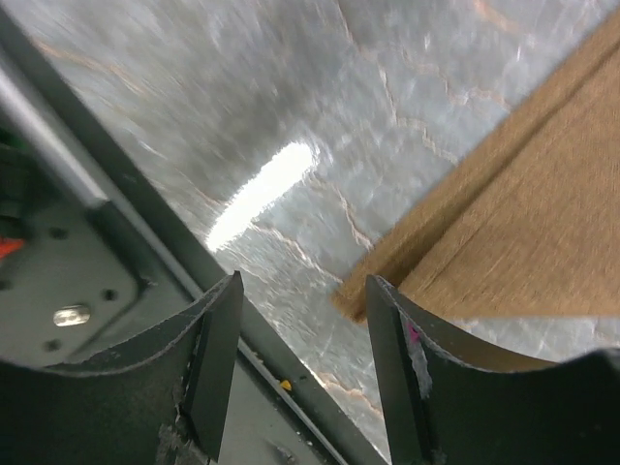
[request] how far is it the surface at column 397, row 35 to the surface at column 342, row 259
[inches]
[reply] 4.4 in.
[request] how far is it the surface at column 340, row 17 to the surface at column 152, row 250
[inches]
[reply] 5.9 in.
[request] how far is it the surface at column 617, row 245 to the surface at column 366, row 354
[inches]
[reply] 5.1 in.
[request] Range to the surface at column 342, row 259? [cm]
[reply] 18.8 cm.
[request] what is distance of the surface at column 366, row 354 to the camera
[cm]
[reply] 18.9 cm.
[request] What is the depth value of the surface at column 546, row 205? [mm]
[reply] 180 mm.
